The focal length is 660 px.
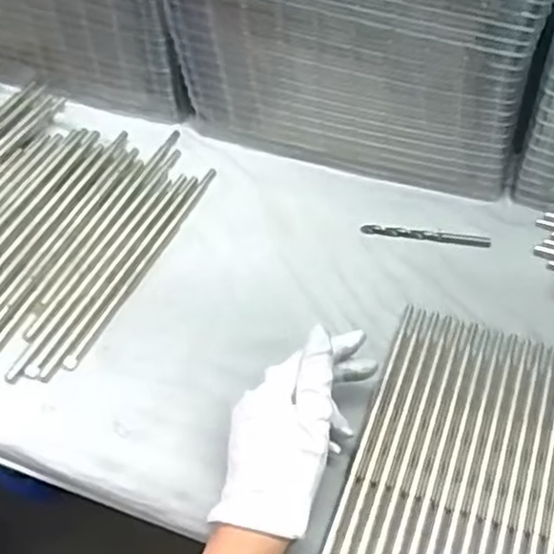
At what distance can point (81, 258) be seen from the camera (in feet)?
1.767

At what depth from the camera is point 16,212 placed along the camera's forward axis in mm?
564

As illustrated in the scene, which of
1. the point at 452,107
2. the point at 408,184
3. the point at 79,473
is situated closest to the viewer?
the point at 79,473

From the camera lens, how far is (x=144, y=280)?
1.725 ft

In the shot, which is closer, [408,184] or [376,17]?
[376,17]

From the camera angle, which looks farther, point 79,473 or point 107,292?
point 107,292

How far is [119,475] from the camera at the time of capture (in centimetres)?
43.7

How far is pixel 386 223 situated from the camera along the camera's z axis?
547 millimetres

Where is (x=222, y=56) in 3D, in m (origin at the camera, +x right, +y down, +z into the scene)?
(-0.041, -0.175, 0.554)

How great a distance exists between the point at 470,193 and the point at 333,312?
0.167 meters

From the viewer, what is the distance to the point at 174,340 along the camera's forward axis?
497 millimetres

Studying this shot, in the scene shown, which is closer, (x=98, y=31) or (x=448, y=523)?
(x=448, y=523)

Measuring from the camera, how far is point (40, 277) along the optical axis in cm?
52.9

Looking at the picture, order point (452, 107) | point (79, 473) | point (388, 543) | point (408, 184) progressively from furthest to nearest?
point (408, 184)
point (452, 107)
point (79, 473)
point (388, 543)

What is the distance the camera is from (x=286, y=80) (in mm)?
549

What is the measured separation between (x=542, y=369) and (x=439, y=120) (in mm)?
208

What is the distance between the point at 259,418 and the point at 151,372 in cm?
12.2

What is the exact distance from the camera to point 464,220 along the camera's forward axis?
55.0 centimetres

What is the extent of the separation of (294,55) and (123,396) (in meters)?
0.286

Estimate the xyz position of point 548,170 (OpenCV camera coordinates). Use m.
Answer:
(0.217, -0.085, 0.515)

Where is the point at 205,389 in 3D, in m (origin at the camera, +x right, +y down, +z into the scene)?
(-0.050, 0.080, 0.472)

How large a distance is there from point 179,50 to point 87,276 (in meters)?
0.199

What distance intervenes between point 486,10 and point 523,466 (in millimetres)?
304
